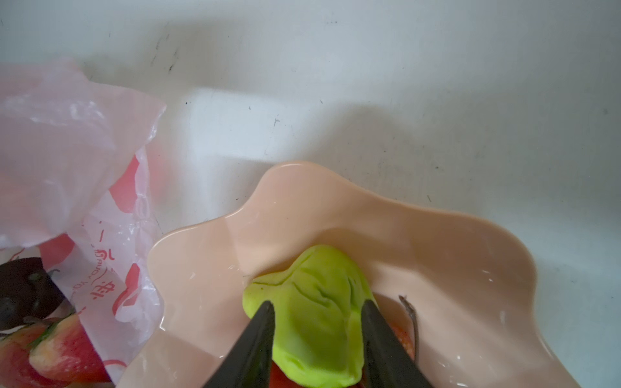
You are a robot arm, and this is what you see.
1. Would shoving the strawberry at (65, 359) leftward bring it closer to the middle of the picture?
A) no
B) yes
A
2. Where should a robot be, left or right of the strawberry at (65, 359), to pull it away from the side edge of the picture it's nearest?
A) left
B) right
B
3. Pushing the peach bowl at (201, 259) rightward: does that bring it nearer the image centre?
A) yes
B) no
A
